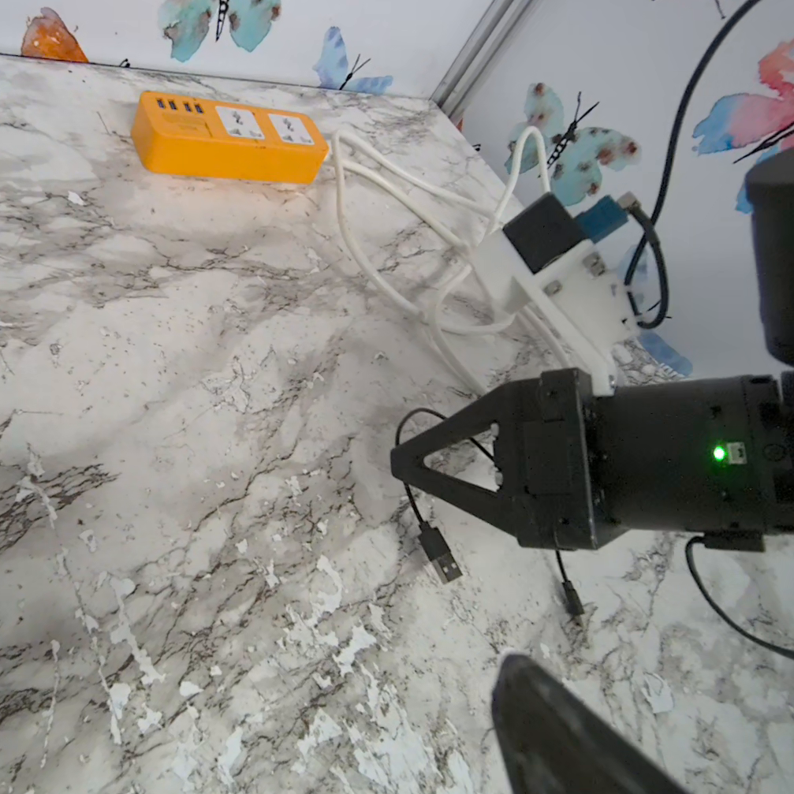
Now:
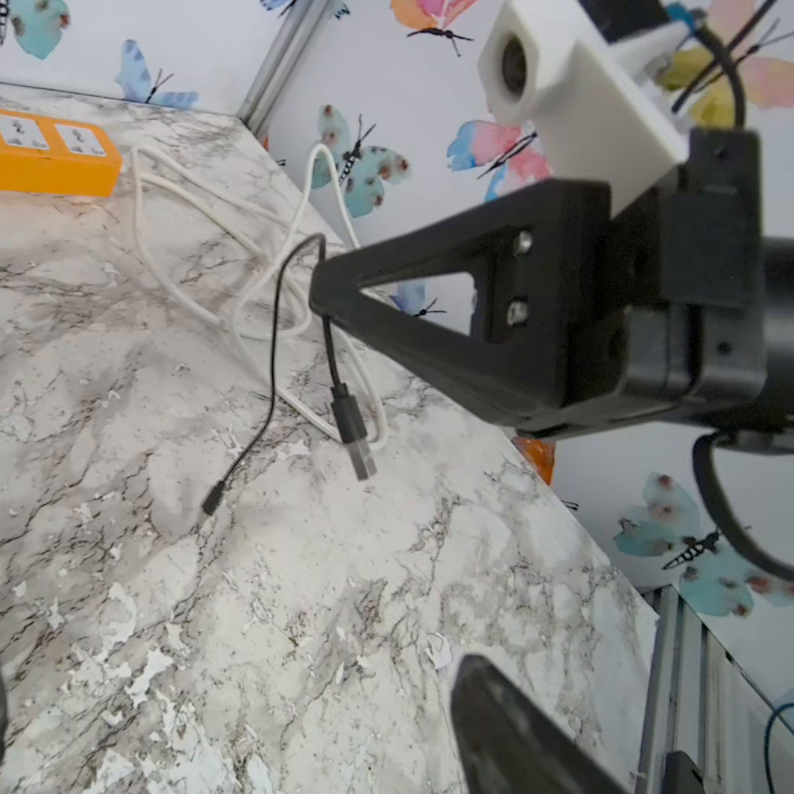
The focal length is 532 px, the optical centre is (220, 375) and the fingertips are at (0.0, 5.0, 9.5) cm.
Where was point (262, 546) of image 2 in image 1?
[462, 545]
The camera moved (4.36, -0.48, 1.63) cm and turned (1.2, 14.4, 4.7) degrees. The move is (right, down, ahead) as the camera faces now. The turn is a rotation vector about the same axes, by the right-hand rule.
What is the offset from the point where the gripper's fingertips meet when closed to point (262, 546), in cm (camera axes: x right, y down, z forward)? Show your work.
Same point in image 1: (462, 545)
Lens distortion: small
Without the rotation = (462, 545) rotated by (-1.2, -14.4, -4.7) degrees = (328, 530)
Parallax in x = 328 - 262 = 66 px
Pixels from centre = 328 - 220 = 108 px
Depth = (focal length * move right - pixels from centre * move ahead) / parallax = (532 * 4.36 - 108 * 1.63) / 66 = (2319.52 - 176.04) / 66 = 2143.48 / 66 = 32.5 cm
Right of the camera: about 2.6 cm
Down from the camera: about 9.7 cm
Offset = (right, down, depth) - fingertips = (2.6, 9.7, 32.5) - (0.0, 5.0, 9.5) = (2.6, 4.7, 23.0) cm
Would the fingertips close on that exact spot? no
